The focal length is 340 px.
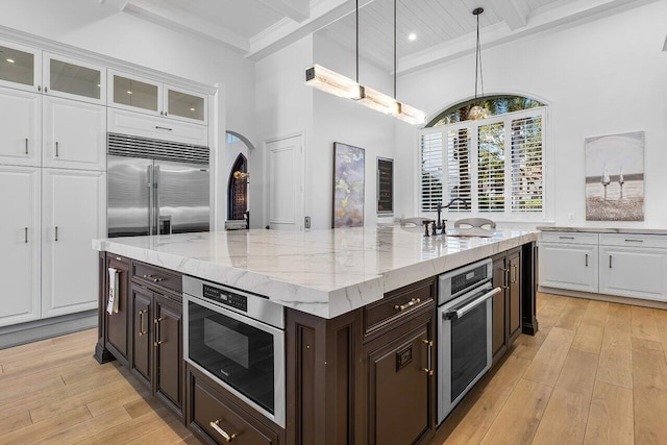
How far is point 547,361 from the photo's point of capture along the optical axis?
2443 millimetres

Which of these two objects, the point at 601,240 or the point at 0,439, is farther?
the point at 601,240

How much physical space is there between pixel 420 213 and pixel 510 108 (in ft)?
7.23

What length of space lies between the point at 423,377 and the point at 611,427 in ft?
3.63

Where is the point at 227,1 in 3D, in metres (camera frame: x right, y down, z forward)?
(-1.32, -2.76, 4.21)

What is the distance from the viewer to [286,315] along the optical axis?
3.48 feet

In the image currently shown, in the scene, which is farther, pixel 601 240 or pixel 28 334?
pixel 601 240

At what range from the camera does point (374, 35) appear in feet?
16.8

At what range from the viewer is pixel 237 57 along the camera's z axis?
205 inches

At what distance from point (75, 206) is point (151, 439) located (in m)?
2.52

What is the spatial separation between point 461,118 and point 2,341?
21.0 ft

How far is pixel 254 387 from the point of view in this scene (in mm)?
1206

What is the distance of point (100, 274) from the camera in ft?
7.76

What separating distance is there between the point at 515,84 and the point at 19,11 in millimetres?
6047

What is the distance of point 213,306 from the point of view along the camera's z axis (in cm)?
136

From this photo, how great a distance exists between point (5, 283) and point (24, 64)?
75.1 inches

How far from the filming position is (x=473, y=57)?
17.8 ft

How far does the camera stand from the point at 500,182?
208 inches

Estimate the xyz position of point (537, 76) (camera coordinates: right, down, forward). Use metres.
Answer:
(2.94, -2.10, 4.86)

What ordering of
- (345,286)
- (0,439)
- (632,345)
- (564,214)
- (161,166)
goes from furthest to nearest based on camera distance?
(564,214), (161,166), (632,345), (0,439), (345,286)

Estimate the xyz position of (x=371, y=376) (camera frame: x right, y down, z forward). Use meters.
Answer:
(0.13, 0.52, 1.13)

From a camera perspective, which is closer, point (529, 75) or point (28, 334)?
point (28, 334)

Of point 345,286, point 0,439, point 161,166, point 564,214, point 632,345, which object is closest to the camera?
point 345,286
